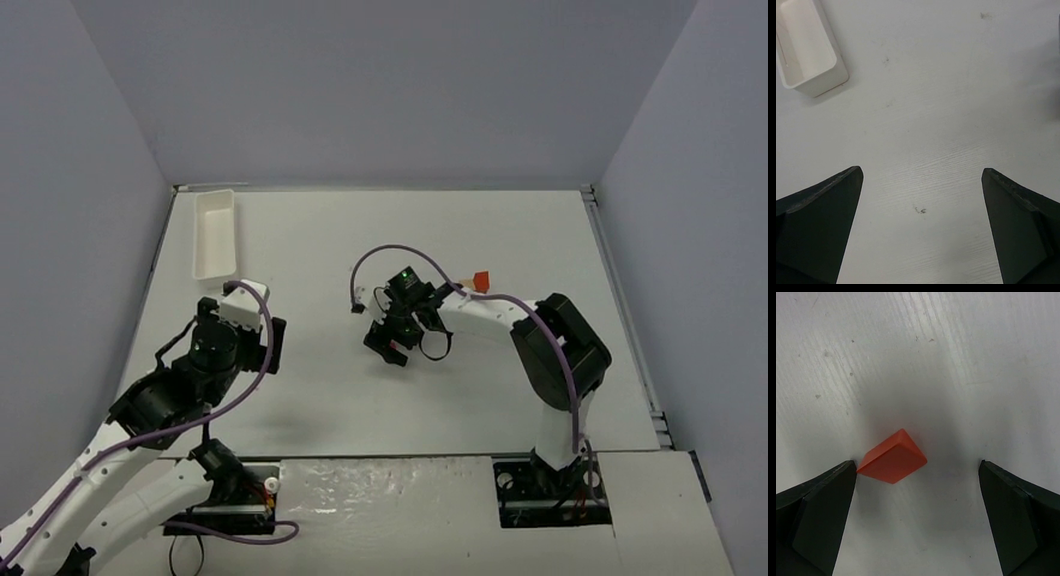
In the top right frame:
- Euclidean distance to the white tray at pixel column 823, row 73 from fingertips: 30.3 cm.
